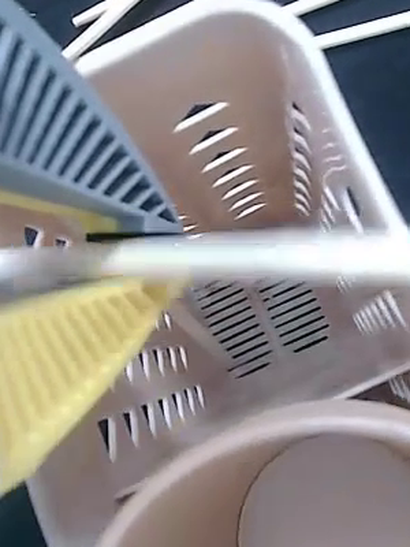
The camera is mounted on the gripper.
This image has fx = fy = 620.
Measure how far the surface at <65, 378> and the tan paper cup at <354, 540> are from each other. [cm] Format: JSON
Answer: {"value_cm": 10.0}
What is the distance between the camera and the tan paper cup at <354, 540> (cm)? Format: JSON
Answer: {"value_cm": 15.8}
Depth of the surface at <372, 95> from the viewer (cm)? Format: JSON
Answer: {"value_cm": 27.7}
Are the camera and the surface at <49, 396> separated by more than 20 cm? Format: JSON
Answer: {"value": false}
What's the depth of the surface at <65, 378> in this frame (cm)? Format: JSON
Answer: {"value_cm": 9.8}
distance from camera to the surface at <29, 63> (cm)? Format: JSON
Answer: {"value_cm": 8.9}
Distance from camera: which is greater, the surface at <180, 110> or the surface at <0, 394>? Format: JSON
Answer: {"value": "surface at <180, 110>"}
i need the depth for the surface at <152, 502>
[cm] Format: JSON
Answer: {"value_cm": 9.2}
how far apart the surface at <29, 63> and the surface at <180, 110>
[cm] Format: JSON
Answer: {"value_cm": 6.3}
